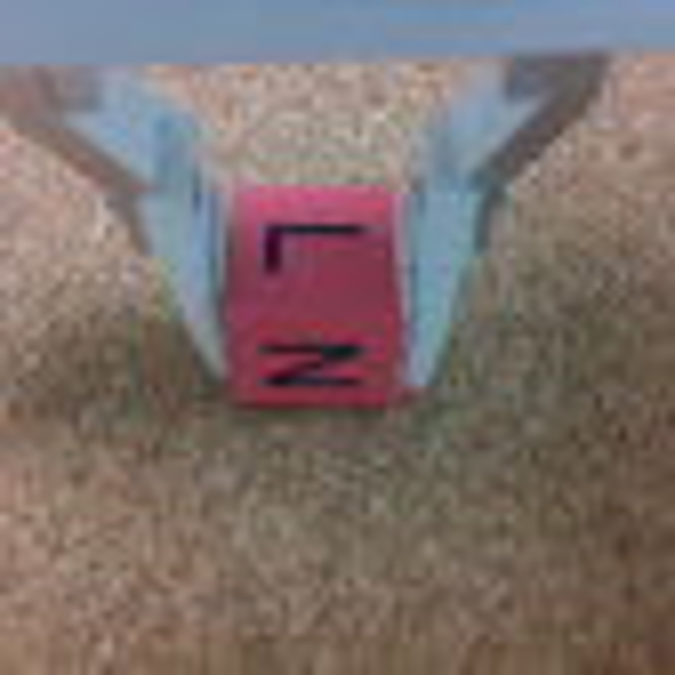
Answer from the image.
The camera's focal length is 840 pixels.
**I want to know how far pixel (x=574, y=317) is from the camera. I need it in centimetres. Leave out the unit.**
19.8

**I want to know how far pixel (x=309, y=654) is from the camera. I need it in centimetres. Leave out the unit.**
15.2

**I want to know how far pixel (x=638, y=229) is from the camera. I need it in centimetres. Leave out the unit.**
21.5

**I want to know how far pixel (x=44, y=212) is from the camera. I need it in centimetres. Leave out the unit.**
21.5

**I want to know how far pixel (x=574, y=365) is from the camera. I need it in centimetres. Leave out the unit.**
19.0

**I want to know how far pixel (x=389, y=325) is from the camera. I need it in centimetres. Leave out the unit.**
16.1

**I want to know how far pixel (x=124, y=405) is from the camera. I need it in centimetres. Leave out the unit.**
18.2

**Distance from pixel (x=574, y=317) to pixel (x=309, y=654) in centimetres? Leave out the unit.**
9.8

